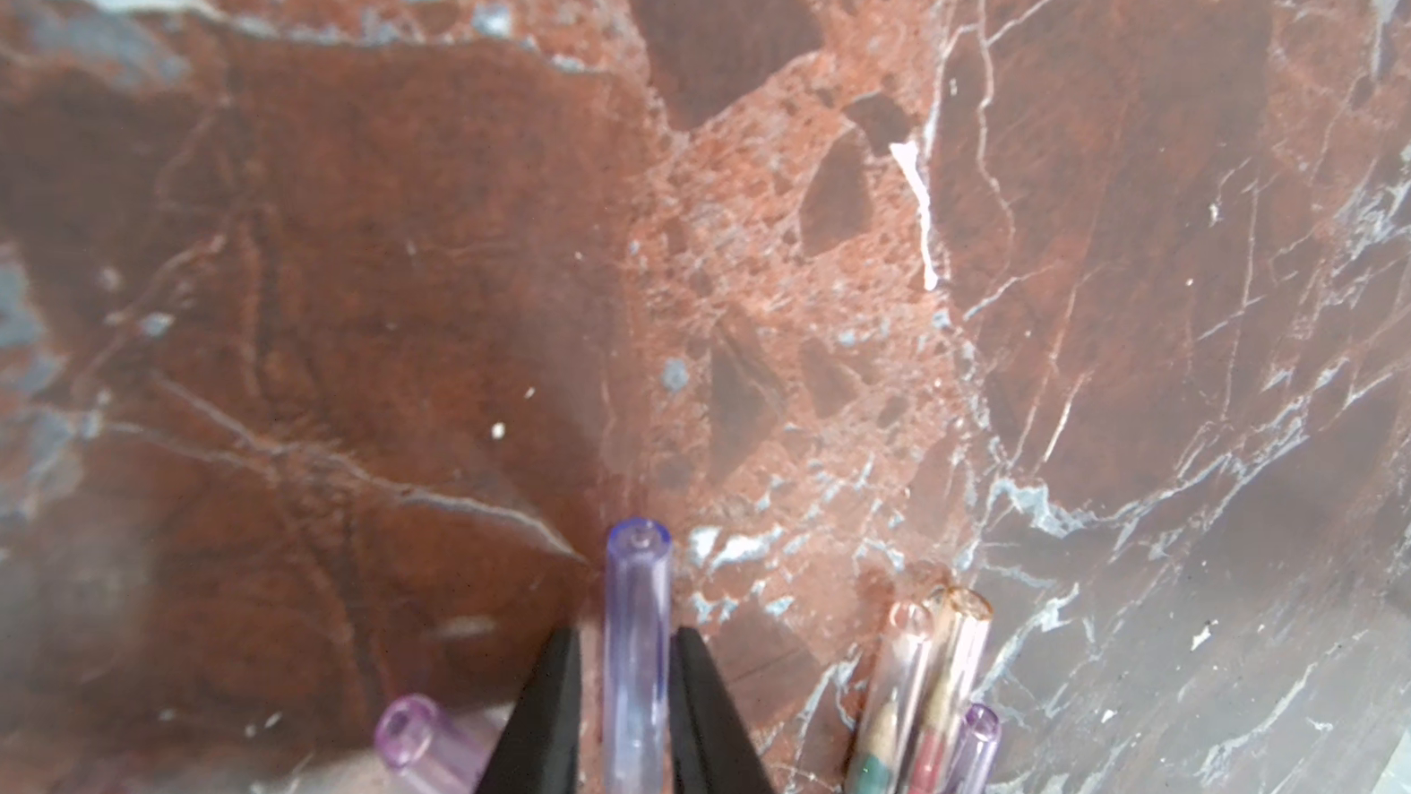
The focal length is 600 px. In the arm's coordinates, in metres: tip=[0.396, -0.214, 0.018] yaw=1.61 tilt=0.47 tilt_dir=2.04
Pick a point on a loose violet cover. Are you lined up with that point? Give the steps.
Loose violet cover: at (638, 582)
Where the gripper would land: (621, 655)
Offset right in the picture ≈ 0.004 m
Offset up in the picture ≈ 0.013 m
Picture right, in the arm's axes = (cos(yaw), sin(yaw)) = (cos(1.61), sin(1.61)) = (-0.039, 0.999)
Picture up, in the arm's axes = (-sin(yaw), cos(yaw)) = (-0.999, -0.039)
Move = offset right · picture right + offset up · picture up = 0.004 · (-0.039, 0.999) + 0.013 · (-0.999, -0.039) = (-0.013, 0.003) m
Goal = tip + move = (0.396, -0.214) + (-0.013, 0.003) = (0.383, -0.211) m
Length of the move = √((-0.013)² + 0.003²) = 0.013 m
Lined up (within 0.02 m)? 0.013 < 0.02, so yes
